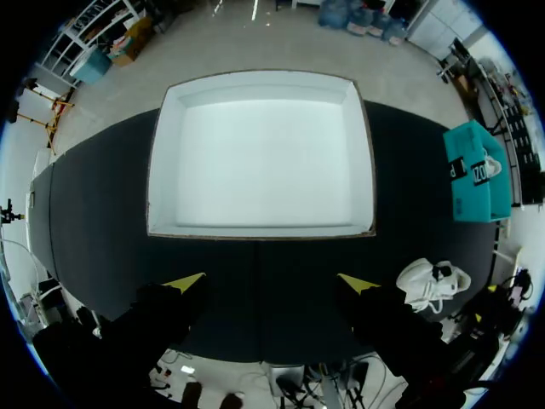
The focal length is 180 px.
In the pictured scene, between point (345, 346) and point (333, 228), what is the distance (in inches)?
13.56

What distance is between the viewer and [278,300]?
0.35 metres

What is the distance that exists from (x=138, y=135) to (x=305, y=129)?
43.7 cm

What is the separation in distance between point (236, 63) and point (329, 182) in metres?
0.47

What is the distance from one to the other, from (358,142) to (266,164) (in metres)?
0.18

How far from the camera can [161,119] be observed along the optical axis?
0.26 metres

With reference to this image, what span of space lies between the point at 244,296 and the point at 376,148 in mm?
444

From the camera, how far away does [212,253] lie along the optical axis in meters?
0.35

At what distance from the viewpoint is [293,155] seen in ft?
1.15

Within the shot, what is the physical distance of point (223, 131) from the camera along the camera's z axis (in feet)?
1.15

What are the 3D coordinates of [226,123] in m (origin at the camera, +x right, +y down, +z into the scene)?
(-0.100, -0.184, 0.351)

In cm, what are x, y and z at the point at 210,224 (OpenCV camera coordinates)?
(-12.7, 3.2, 35.1)

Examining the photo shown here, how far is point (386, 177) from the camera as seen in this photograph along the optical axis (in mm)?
350

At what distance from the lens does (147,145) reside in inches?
14.07

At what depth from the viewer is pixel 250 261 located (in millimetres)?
351

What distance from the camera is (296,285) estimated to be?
350 mm

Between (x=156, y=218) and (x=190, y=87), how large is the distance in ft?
0.88

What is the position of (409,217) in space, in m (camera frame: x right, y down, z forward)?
(0.334, 0.022, 0.349)
